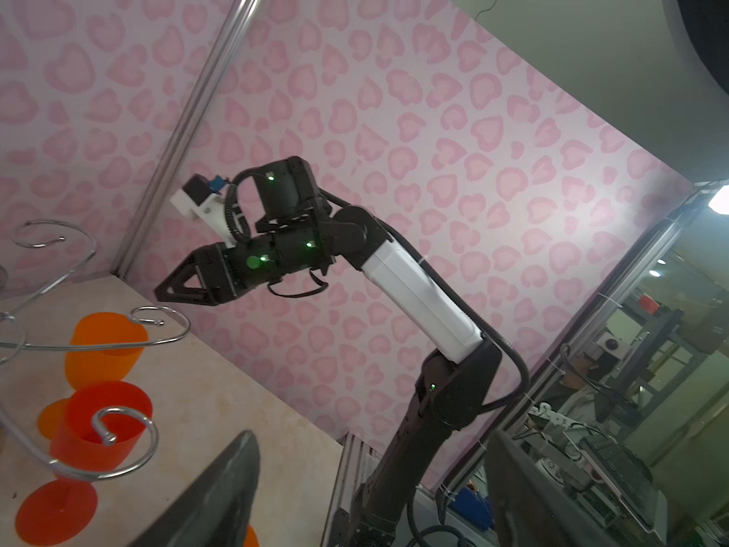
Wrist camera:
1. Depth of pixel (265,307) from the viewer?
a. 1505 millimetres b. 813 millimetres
b. 813 millimetres
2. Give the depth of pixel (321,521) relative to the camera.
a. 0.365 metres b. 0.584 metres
b. 0.584 metres
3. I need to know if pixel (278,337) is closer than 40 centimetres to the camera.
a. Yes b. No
b. No
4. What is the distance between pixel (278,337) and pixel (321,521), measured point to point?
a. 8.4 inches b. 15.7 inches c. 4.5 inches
b. 15.7 inches
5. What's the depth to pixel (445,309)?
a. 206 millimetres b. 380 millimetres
b. 380 millimetres
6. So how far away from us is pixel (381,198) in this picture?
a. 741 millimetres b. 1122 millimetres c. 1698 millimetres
a. 741 millimetres
